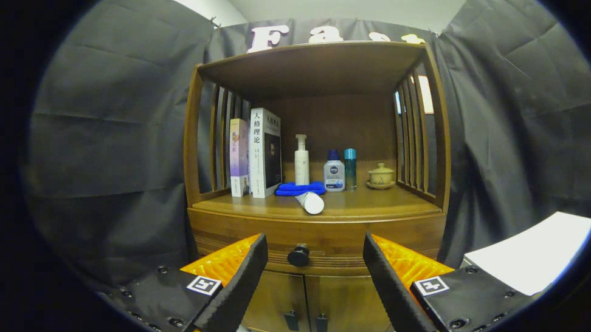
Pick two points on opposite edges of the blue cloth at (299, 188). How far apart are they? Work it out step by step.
Physical size ≈ 13.1 cm
Opposite edges: (276, 189), (324, 187)
Size in pixels = √((324 - 276)² + (189 - 187)²) = 48 px
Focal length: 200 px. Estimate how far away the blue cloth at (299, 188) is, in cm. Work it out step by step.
Depth = focal length × physical size / size in pixels = 200 × 13.1 / 48 = 54.6 cm
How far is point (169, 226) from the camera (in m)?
0.684
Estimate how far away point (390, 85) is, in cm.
57.7
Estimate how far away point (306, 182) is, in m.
0.594
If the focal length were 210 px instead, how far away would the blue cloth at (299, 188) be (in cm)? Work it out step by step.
Depth = focal length × physical size / size in pixels = 210 × 13.1 / 48 = 57.3 cm
